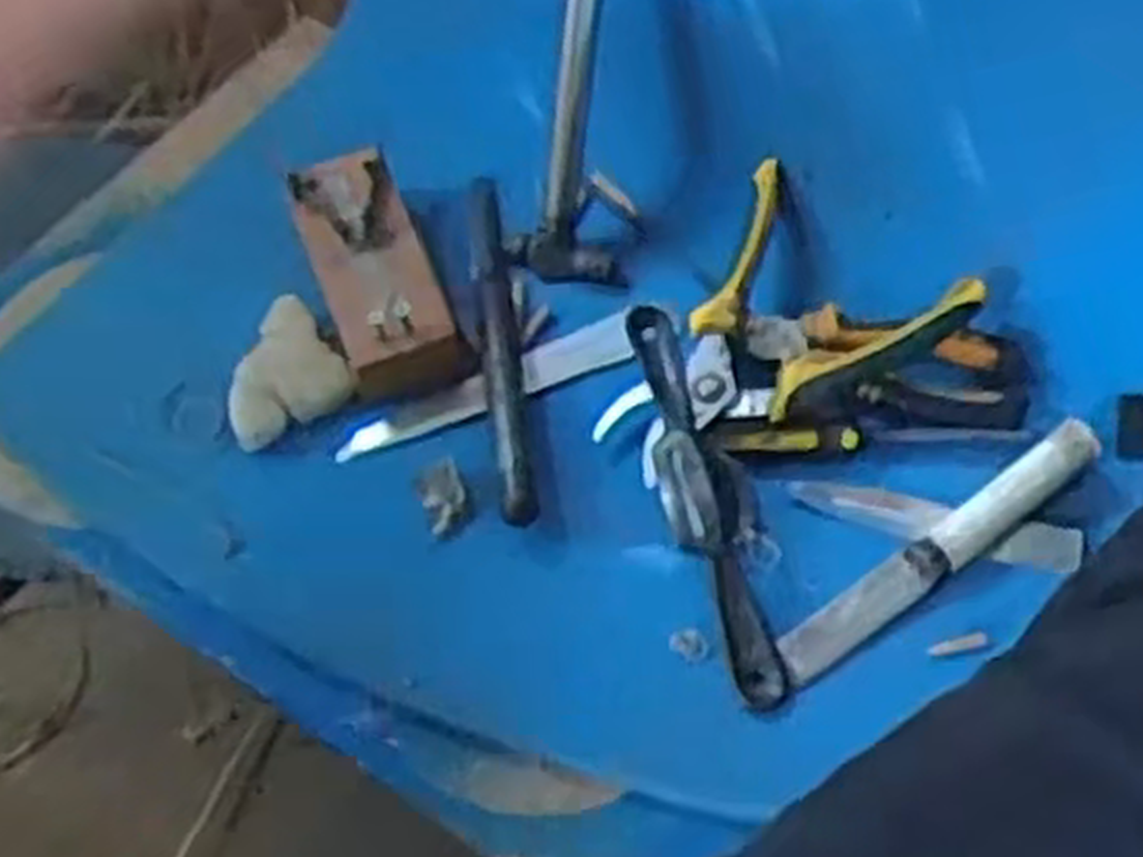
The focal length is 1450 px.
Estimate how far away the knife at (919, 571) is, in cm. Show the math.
Opposite edges: (786, 671), (1094, 436)
Actual size across the line of sight ≈ 17.7 cm
Apparent size = √((1094 - 786)² + (671 - 436)²) = 387 px
Distance = focal length × actual size / apparent size = 1450 × 17.7 / 387 = 66.3 cm
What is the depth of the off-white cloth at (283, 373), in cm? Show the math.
Opposite edges: (228, 424), (346, 361)
Actual size across the line of sight ≈ 6.6 cm
Apparent size = √((346 - 228)² + (424 - 361)²) = 134 px
Distance = focal length × actual size / apparent size = 1450 × 6.6 / 134 = 71.4 cm
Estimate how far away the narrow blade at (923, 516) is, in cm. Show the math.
Opposite edges: (790, 495), (1082, 555)
Actual size across the line of sight ≈ 14.0 cm
Apparent size = √((1082 - 790)² + (555 - 495)²) = 298 px
Distance = focal length × actual size / apparent size = 1450 × 14.0 / 298 = 68.1 cm
